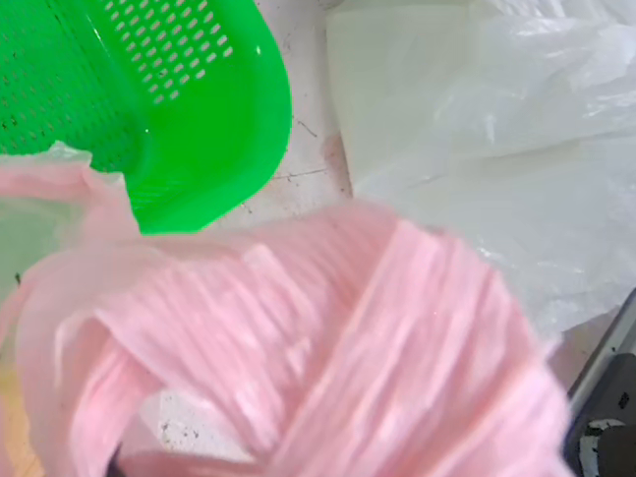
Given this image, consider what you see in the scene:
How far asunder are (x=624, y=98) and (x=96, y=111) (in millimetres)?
308

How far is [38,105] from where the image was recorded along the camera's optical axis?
0.36m

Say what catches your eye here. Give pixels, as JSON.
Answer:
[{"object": "pink bag", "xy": [332, 357]}]

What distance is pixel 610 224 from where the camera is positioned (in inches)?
18.05

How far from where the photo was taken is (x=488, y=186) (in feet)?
1.52

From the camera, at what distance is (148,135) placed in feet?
1.34

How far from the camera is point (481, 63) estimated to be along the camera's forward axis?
1.452 ft

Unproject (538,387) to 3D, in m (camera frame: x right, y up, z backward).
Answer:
(0.028, -0.019, -0.113)

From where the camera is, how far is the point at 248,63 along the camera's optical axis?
362 millimetres

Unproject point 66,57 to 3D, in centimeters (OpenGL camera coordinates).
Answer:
(-15.2, 10.4, -38.1)

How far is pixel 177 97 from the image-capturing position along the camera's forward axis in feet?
1.29

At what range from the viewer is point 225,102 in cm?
37.5
